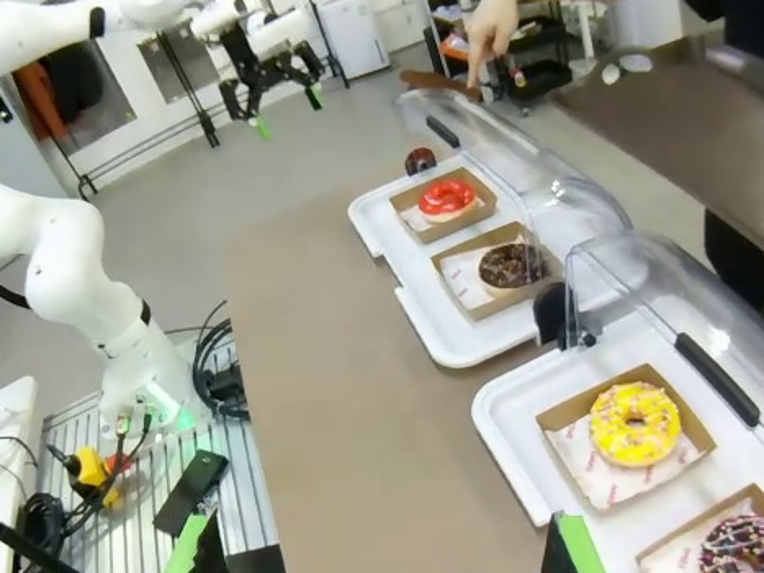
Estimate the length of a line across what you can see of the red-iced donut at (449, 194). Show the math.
Physical span ≈ 8.8 cm
Opposite edges: (420, 201), (475, 191)
Span in the image = √((475 − 420)² + (201 − 191)²) = 56 px
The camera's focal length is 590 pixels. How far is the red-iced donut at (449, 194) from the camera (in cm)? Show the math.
Depth = focal length × physical span ÷ span in the image = 590 × 8.8 ÷ 56 = 92.7 cm
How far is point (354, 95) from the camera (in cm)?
368.8
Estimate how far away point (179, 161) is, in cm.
393.1
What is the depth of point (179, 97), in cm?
393.7
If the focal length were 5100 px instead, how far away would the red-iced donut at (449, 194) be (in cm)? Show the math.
Depth = focal length × physical span ÷ span in the image = 5100 × 8.8 ÷ 56 = 801.4 cm
